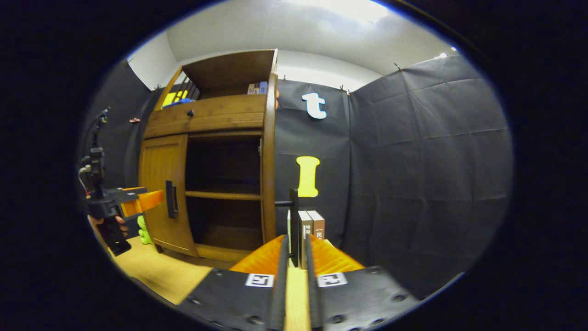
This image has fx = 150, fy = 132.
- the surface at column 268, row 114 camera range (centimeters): 15
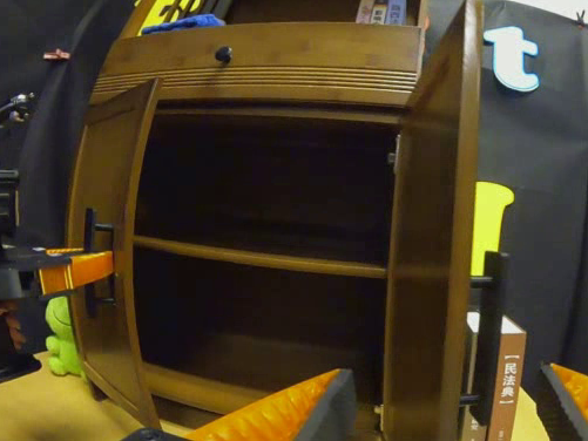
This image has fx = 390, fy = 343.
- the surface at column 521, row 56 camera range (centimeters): 96
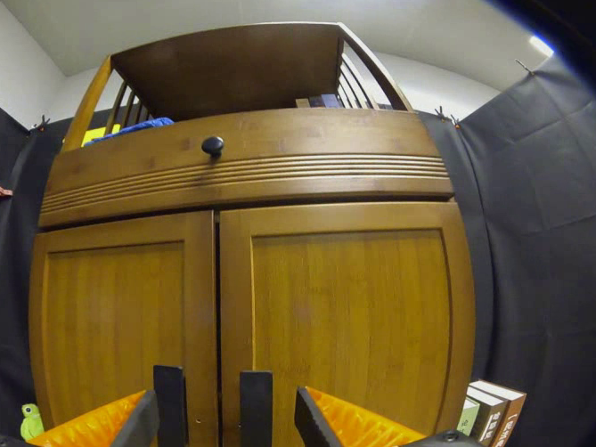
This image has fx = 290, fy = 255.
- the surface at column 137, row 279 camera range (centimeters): 27
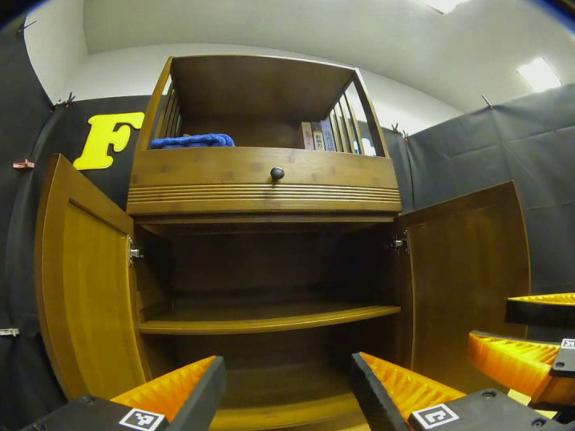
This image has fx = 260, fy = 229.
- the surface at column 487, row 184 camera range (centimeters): 98
